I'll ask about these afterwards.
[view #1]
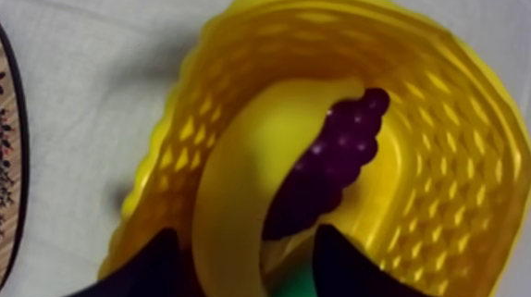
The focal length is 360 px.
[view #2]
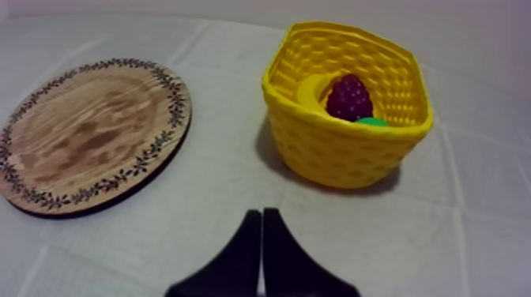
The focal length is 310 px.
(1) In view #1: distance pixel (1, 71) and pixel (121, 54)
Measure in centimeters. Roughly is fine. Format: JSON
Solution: {"result_cm": 9}
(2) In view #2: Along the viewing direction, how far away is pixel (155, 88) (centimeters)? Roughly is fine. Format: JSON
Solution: {"result_cm": 41}
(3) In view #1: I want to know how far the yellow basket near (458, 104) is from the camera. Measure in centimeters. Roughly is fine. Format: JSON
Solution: {"result_cm": 17}
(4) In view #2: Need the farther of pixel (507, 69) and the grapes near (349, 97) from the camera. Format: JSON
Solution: {"result": "pixel (507, 69)"}
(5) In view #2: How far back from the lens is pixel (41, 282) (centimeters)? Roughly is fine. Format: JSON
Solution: {"result_cm": 21}
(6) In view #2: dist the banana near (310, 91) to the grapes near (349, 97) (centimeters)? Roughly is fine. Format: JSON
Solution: {"result_cm": 5}
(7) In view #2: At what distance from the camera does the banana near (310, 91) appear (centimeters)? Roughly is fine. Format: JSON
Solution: {"result_cm": 40}
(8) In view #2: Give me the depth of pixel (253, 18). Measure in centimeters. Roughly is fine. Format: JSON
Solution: {"result_cm": 60}
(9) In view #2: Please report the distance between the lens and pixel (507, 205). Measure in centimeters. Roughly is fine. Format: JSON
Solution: {"result_cm": 34}
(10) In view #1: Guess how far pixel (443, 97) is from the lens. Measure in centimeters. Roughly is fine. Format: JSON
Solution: {"result_cm": 18}
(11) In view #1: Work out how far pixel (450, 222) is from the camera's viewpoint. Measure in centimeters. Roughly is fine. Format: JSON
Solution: {"result_cm": 19}
